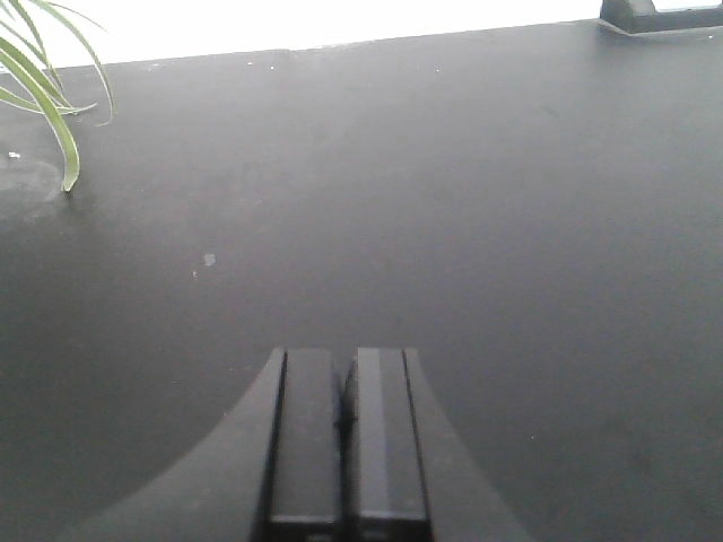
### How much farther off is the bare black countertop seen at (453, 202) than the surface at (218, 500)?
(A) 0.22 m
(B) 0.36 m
(B)

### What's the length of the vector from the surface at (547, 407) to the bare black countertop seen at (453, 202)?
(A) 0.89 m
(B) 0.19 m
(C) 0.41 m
(B)

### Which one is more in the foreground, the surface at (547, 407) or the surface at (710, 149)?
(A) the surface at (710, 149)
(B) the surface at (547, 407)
(B)

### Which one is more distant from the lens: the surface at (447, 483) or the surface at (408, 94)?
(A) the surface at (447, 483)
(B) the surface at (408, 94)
(B)

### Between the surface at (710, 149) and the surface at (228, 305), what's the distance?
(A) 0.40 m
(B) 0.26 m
(A)

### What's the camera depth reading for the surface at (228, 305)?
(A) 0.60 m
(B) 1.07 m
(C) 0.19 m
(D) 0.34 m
(D)

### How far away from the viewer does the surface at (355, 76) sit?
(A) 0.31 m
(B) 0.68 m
(B)

